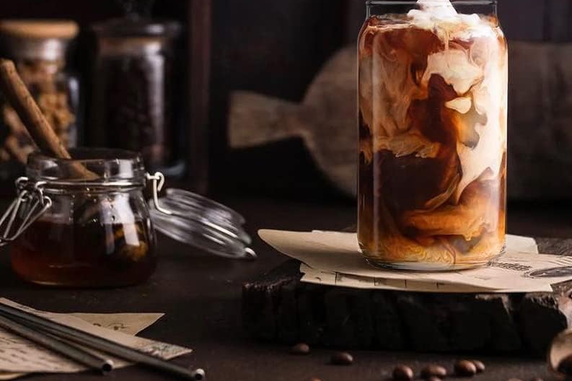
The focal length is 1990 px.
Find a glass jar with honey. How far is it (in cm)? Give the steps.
Pixel: (86, 221)
Edges: (66, 284), (110, 149)
Apparent size = sqrt((110 - 66)^2 + (284 - 149)^2) = 142 px
True size ≈ 7.8 cm
Distance = focal length * true size / apparent size = 1990 * 7.8 / 142 = 109.3 cm
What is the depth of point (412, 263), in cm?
97.7
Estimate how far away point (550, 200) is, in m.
1.40
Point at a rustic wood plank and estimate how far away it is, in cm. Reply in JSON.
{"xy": [431, 311], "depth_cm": 94.6}
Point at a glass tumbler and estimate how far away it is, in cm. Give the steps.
Pixel: (432, 135)
Edges: (430, 268), (434, 3)
Apparent size = sqrt((434 - 430)^2 + (268 - 3)^2) = 265 px
True size ≈ 13.0 cm
Distance = focal length * true size / apparent size = 1990 * 13.0 / 265 = 97.6 cm
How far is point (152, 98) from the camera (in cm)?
139.3
